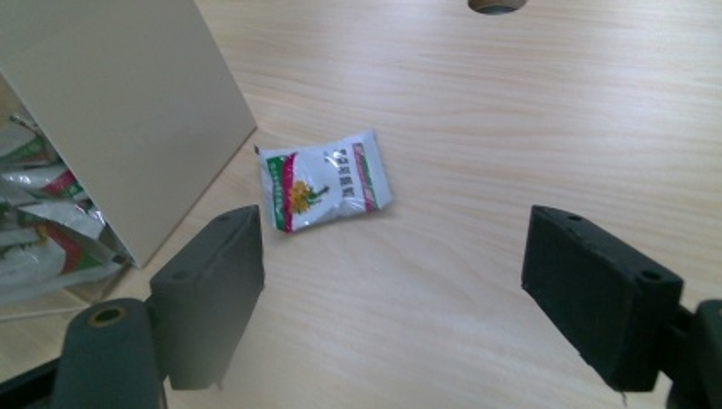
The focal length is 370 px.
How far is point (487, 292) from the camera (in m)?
0.175
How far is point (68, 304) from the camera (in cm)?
21.0
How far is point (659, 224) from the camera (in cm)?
17.9
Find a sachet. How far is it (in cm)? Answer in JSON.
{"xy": [324, 179], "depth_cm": 22.5}
